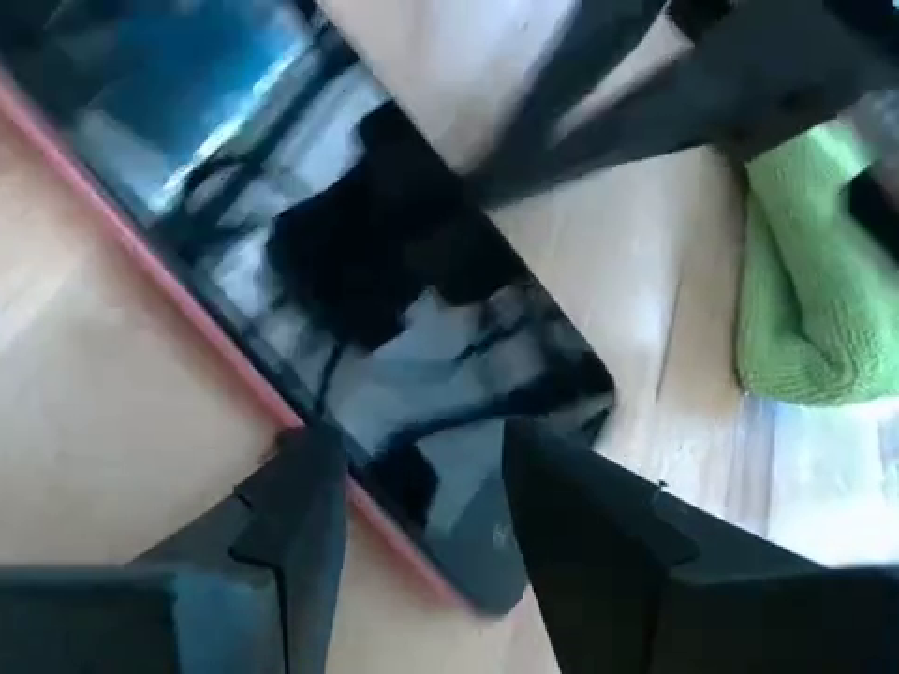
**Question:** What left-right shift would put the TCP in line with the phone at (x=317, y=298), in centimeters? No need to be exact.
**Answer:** 2 cm left.

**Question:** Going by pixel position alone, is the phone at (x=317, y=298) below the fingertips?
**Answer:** No.

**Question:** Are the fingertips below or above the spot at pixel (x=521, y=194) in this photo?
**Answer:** Below.

